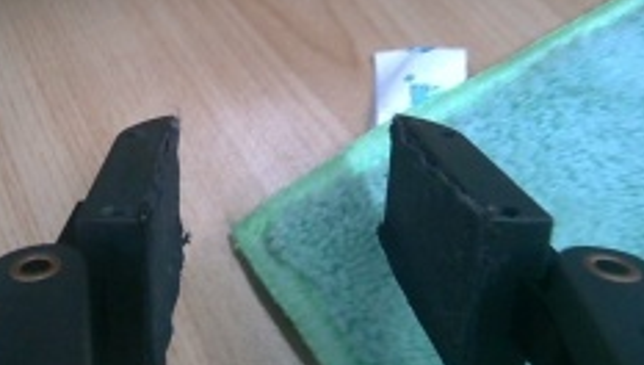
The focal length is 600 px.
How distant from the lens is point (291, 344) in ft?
0.364

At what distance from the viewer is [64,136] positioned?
12.4cm

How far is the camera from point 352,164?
5.10 inches

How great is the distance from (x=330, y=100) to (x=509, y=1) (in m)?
0.057

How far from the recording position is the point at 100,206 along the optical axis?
0.232ft

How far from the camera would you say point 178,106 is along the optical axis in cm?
13.1

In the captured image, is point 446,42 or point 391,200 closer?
point 391,200

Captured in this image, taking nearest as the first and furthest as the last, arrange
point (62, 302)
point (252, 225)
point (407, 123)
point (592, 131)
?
point (62, 302) < point (407, 123) < point (252, 225) < point (592, 131)

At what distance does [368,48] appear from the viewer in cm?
14.5

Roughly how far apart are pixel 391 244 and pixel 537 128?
0.163 feet

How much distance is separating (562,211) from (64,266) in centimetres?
10.1

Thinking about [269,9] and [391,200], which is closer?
[391,200]

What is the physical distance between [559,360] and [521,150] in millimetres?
74

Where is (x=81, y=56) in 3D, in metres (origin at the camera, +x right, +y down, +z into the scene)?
(-0.057, -0.030, 0.135)

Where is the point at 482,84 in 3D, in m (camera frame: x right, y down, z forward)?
(0.036, -0.023, 0.144)

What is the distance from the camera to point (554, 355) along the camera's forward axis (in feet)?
0.230

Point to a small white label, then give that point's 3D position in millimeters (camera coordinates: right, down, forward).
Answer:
(421,76), at (23, -25, 143)

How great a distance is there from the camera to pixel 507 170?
134mm
